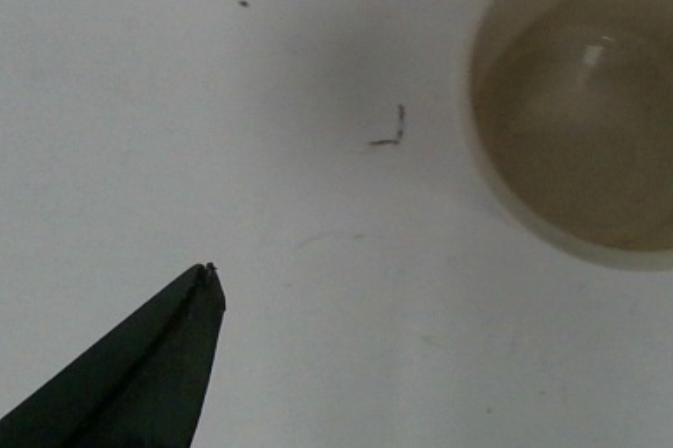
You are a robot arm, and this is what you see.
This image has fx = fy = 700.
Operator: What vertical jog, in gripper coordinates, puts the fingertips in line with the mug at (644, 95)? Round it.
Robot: In the end effector's frame, the vertical correction needed to align with the mug at (644, 95) is 0.05 m down.
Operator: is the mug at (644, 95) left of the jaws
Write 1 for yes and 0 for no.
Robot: 0
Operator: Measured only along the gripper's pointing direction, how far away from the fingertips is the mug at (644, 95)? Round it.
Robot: Moving straight along its axis, the tool tip reaches the level of the mug at (644, 95) after 0.15 m.
